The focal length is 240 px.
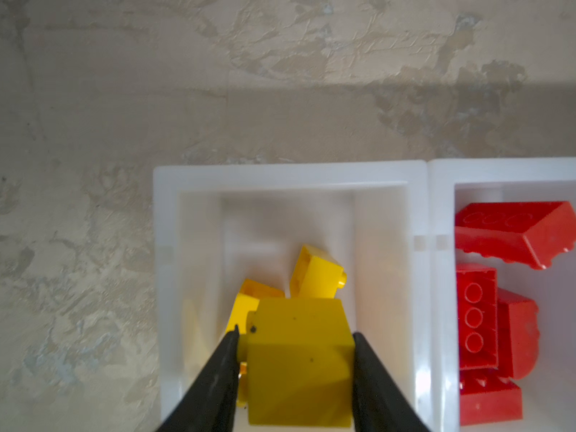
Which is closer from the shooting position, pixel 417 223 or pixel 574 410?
pixel 417 223

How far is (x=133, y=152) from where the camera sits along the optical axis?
17.8 cm

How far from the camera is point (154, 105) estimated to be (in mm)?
177

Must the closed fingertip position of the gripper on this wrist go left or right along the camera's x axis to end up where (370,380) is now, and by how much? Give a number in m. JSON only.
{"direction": "right", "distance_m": 0.019}

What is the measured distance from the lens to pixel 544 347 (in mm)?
151

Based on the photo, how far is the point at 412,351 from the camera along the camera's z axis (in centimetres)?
10.7

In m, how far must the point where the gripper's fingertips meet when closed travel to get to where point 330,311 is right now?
0.02

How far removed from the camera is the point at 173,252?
0.10 m

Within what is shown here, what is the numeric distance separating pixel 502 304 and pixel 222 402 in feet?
0.61

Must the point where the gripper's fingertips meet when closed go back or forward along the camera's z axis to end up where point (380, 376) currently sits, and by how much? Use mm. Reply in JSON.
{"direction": "back", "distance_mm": 27}

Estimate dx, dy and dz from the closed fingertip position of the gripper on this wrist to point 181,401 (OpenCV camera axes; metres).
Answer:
(-0.032, -0.003, -0.031)

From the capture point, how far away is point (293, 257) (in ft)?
0.59

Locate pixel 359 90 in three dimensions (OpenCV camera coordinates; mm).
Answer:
(54, -89, 178)

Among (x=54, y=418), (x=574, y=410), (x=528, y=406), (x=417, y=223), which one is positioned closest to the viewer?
(x=417, y=223)

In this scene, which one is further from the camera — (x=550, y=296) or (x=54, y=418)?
(x=54, y=418)

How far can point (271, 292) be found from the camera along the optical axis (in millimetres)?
168

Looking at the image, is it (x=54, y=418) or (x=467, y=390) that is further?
(x=54, y=418)

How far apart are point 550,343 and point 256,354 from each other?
19.3 cm

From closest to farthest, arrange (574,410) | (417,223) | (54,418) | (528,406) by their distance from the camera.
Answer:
(417,223) < (574,410) < (528,406) < (54,418)

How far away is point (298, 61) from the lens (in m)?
0.18

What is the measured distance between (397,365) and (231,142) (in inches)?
6.44

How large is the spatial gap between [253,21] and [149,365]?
246 millimetres

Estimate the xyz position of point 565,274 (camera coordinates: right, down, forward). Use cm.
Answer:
(17.5, 3.5, 14.4)

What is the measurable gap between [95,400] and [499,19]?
1.325 feet

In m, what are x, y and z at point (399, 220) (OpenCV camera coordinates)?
(0.053, 0.002, 0.111)

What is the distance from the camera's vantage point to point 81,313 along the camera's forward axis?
180 millimetres

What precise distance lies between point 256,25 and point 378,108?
0.11 meters
